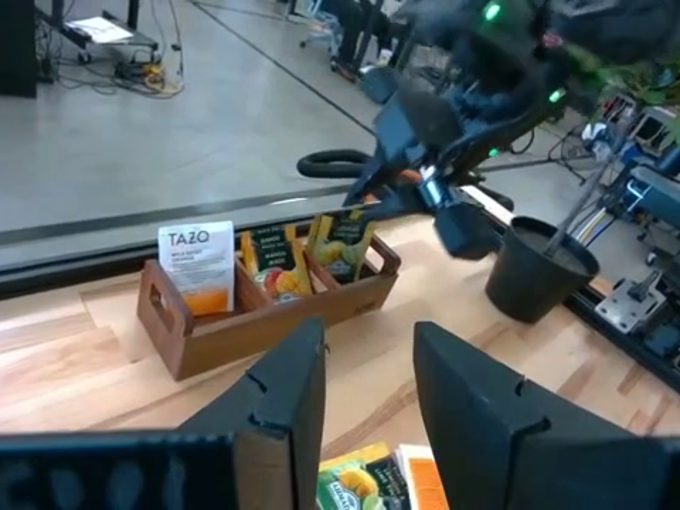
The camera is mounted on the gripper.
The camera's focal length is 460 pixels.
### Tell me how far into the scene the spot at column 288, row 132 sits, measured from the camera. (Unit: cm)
About 302.2 cm from the camera.

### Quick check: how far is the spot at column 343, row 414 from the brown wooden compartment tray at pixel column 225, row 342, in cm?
Estimated: 11.4 cm.

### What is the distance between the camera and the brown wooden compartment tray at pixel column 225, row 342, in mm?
About 360 mm.

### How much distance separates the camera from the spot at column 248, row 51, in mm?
Its depth is about 4086 mm.

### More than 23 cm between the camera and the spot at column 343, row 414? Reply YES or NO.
YES

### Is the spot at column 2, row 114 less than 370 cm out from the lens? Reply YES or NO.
YES

